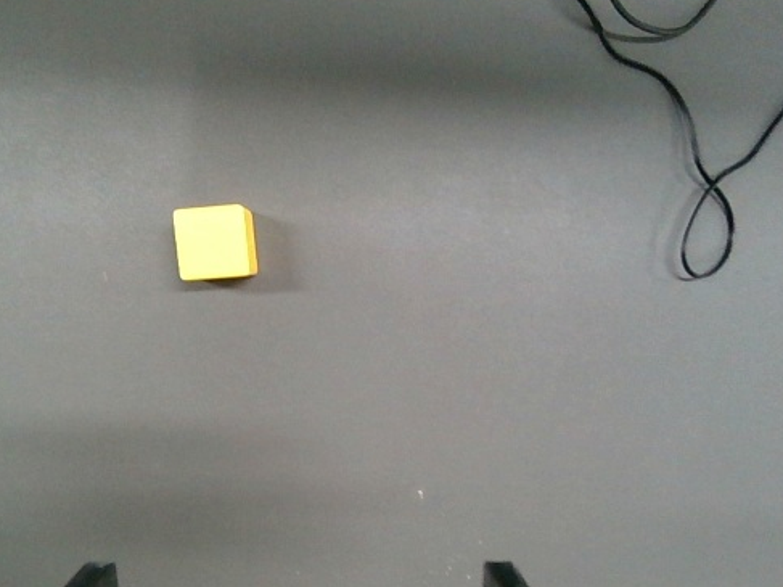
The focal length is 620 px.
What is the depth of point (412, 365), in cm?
50.2
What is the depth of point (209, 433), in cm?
51.2
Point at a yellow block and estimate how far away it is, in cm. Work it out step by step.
Position in the image: (211, 240)
Opposite edges: (213, 204), (219, 280)
Span in the image = √((219 − 213)² + (280 − 204)²) = 76 px
Real span ≈ 5.3 cm
Distance = focal length × real span ÷ span in the image = 620 × 5.3 ÷ 76 = 43.2 cm
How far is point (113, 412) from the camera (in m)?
0.510
